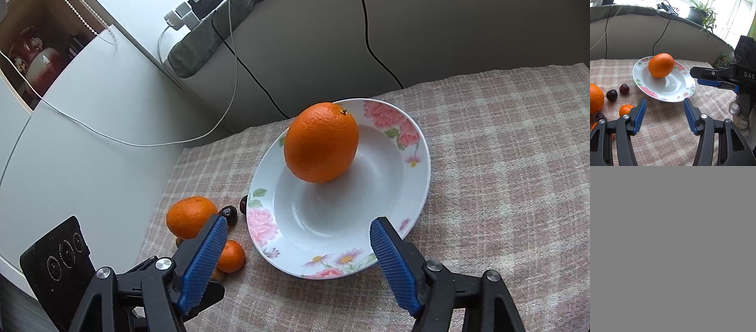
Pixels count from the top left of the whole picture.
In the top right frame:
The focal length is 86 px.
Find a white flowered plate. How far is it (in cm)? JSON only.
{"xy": [639, 82], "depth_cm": 19.0}
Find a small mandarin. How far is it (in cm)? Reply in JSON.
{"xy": [625, 110], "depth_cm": 13.2}
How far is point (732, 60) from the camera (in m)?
0.93
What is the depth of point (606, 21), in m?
0.24
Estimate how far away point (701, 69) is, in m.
0.13
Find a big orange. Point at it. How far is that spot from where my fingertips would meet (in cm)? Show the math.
Where the fingertips would meet: pixel (665, 100), depth ≈ 13.1 cm
Big orange: pixel (661, 65), depth ≈ 22.7 cm
Ahead = object depth − fingertip depth = 22.7 − 13.1 = 9.6 cm
Right of the fingertips ≈ -1.0 cm
Down from the fingertips ≈ -6.7 cm
Total distance = √(ahead² + right² + down²) = √(9.6² + (-1.0)² + (-6.7)²) = 11.7 cm
